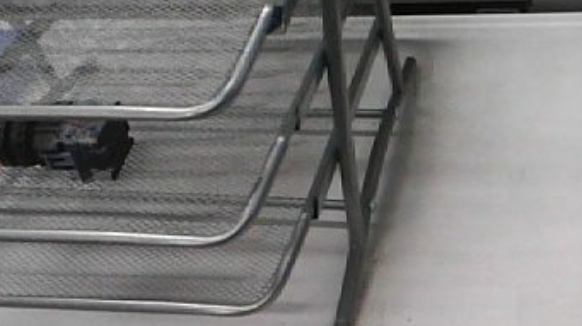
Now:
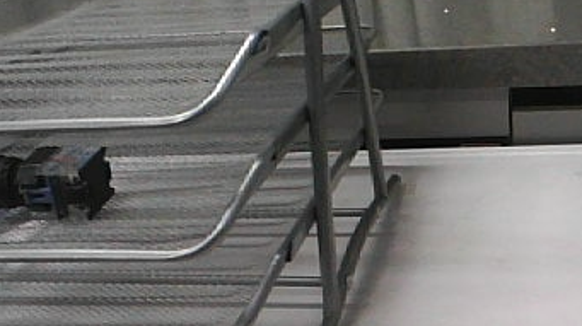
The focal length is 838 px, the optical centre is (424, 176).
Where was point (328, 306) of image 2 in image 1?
[353, 238]
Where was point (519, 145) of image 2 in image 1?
[539, 13]
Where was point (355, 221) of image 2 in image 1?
[375, 124]
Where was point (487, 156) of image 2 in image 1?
[505, 27]
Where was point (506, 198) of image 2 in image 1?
[525, 87]
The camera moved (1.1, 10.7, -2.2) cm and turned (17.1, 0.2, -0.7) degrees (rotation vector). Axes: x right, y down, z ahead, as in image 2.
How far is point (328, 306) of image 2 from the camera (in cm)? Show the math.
In image 1: (353, 238)
Lens distortion: small
With the camera's turn undone = (353, 238) rotated by (-17.1, -0.2, 0.7) degrees = (343, 502)
Shift in y = 502 - 306 = 196 px
Pixels from centre = 502 - 176 = 326 px
Depth = (focal length * move down - pixels from centre * move ahead) / shift = (838 * 10.7 - 326 * (-2.2)) / 196 = (8966.6 - (-717.2)) / 196 = 9683.8 / 196 = 49.4 cm
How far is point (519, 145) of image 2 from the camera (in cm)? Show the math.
In image 1: (539, 13)
Lens distortion: small
With the camera's turn undone = (539, 13) rotated by (-17.1, -0.2, 0.7) degrees = (535, 267)
Shift in y = 267 - 145 = 122 px
Pixels from centre = 267 - 176 = 91 px
Depth = (focal length * move down - pixels from centre * move ahead) / shift = (838 * 10.7 - 91 * (-2.2)) / 122 = (8966.6 - (-200.2)) / 122 = 9166.8 / 122 = 75.1 cm
